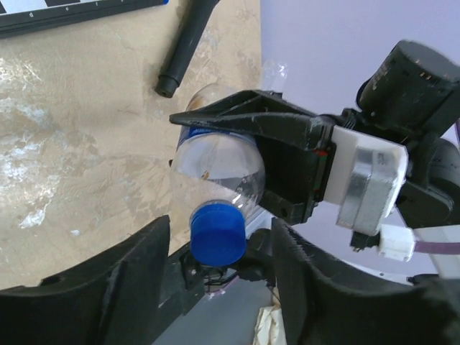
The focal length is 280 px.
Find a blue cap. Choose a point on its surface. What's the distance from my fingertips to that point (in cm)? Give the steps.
Where the fingertips would meet: at (219, 221), depth: about 14.8 cm
Blue cap: at (218, 241), depth: about 14.2 cm
Forward = object depth - fingertip depth = 14.2 - 14.8 = -0.6 cm
Right of the fingertips: about 0.0 cm
Down from the fingertips: about 0.9 cm
Distance = sqrt(forward^2 + right^2 + down^2) = sqrt((-0.6)^2 + 0.0^2 + 0.9^2) = 1.1 cm
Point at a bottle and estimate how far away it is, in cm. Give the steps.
Pixel: (218, 170)
Opposite edges: (172, 192), (257, 204)
Span in the image = sqrt((257 - 172)^2 + (204 - 192)^2) = 86 px
Physical span: about 5.6 cm
Distance from the camera = focal length * physical span / span in the image = 280 * 5.6 / 86 = 18.2 cm
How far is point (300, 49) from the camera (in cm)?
66.1
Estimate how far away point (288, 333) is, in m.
0.095
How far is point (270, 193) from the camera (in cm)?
22.3
